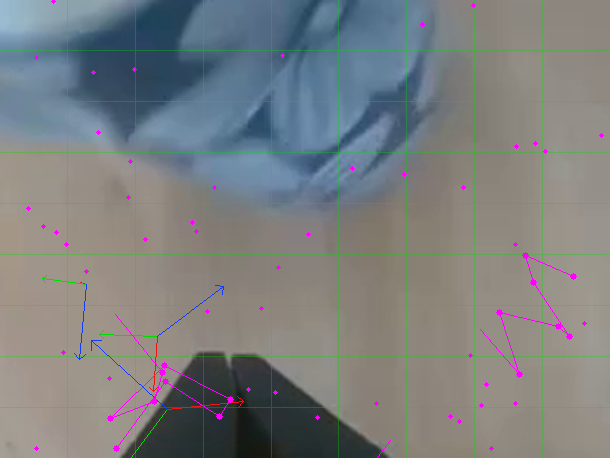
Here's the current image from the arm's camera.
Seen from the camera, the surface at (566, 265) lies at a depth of 6.9 inches.
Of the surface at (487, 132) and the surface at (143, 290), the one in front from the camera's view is the surface at (487, 132).
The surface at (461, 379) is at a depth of 6.9 inches.
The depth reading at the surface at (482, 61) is 7.8 inches.
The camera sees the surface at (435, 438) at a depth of 6.8 inches.
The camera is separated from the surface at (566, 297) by 6.8 inches.
